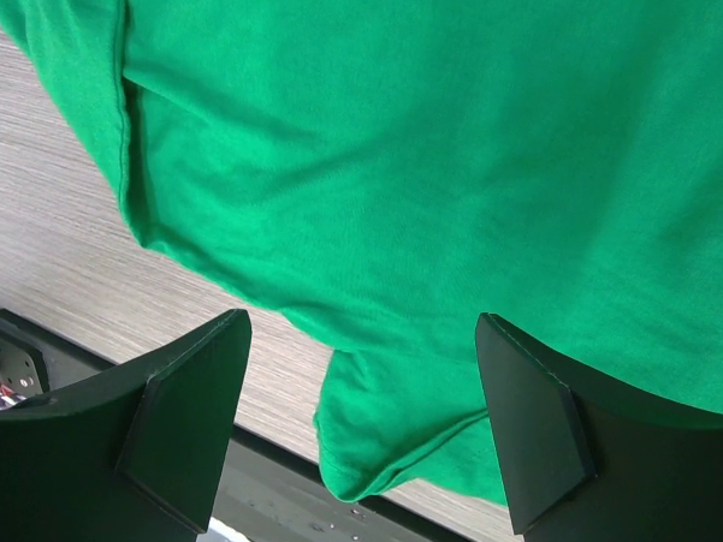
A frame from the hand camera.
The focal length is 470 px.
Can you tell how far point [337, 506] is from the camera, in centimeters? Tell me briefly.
Point [337, 506] sits 31.8 centimeters from the camera.
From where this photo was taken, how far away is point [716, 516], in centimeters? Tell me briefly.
In camera coordinates, point [716, 516] has a depth of 5.1 centimeters.
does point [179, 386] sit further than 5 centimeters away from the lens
Yes.
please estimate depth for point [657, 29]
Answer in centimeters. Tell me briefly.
In camera coordinates, point [657, 29] has a depth of 14.4 centimeters.
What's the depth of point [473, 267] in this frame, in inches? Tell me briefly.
The camera sees point [473, 267] at a depth of 8.1 inches.
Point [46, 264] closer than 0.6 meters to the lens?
Yes.
